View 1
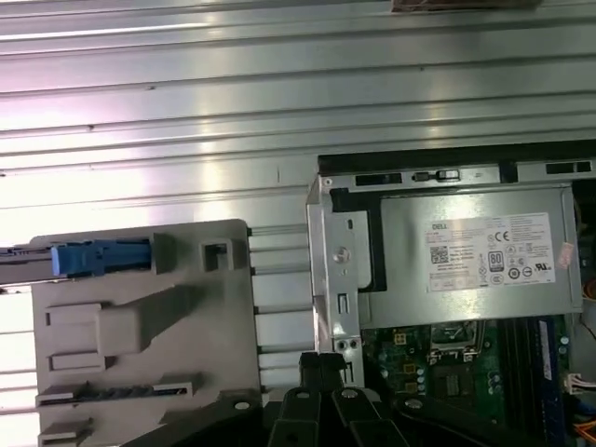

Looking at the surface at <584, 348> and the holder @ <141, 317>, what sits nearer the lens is the holder @ <141, 317>.
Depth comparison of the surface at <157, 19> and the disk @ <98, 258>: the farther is the surface at <157, 19>.
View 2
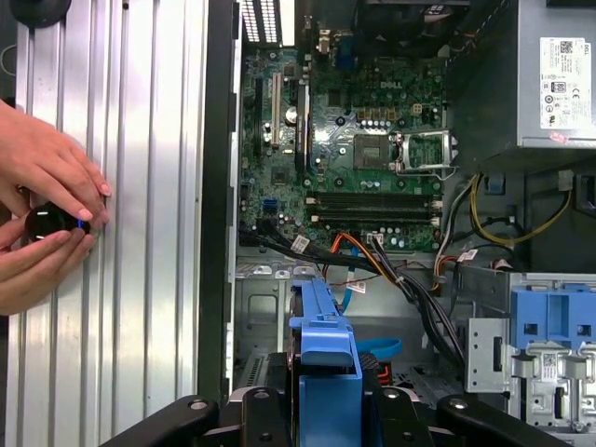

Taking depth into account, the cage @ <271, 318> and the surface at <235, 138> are 10in apart.
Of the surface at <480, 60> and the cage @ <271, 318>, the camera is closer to the surface at <480, 60>.
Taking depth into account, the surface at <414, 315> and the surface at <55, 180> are 18in apart.
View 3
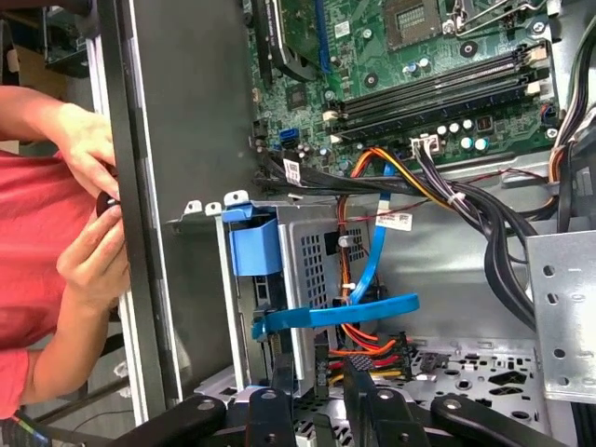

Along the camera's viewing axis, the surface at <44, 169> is 26in out.
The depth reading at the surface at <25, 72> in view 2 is 18in.
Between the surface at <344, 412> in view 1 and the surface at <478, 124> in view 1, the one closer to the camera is the surface at <344, 412> in view 1.
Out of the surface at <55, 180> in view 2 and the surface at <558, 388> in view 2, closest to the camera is the surface at <558, 388> in view 2.
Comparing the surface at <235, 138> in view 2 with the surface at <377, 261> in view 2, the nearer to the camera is the surface at <235, 138> in view 2.
